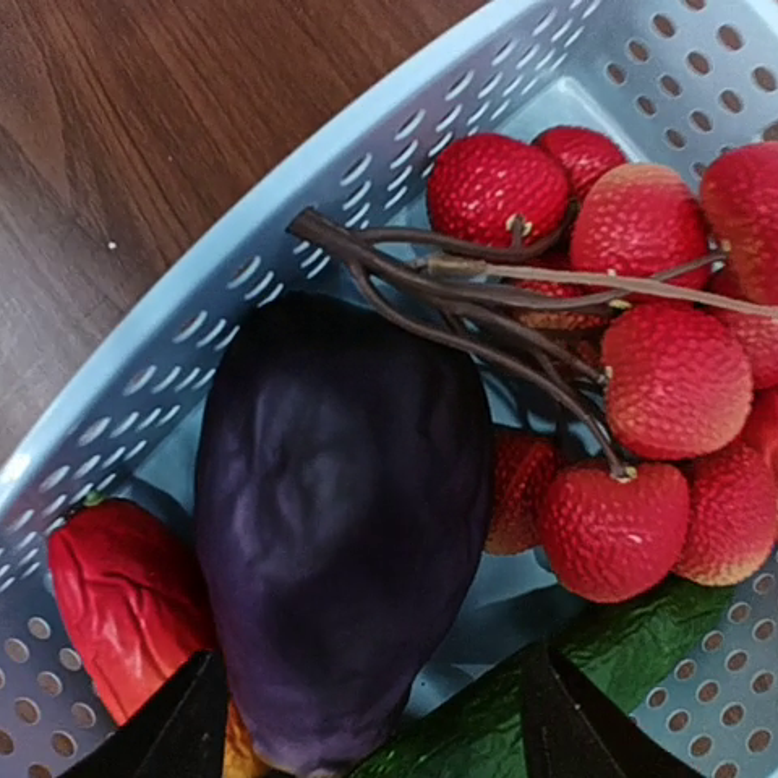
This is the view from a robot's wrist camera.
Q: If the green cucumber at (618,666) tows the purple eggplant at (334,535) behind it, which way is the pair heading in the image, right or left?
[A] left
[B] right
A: B
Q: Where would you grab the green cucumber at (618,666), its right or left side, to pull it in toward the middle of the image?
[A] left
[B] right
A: A
